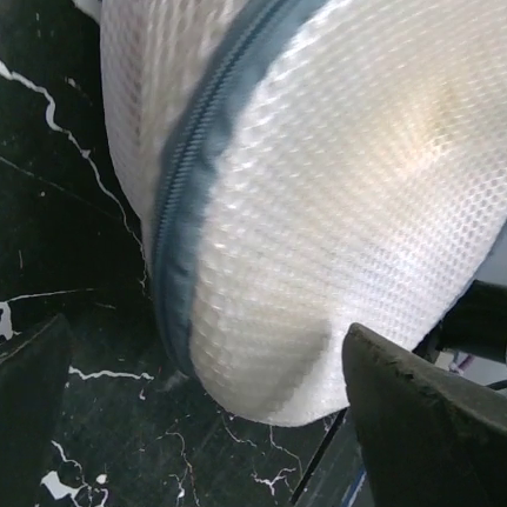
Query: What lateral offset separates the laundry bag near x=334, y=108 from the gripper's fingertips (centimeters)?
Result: right: 2.9 centimeters
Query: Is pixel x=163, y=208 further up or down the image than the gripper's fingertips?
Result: up
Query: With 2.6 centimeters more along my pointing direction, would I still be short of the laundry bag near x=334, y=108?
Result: nope
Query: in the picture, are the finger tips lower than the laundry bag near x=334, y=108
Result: yep
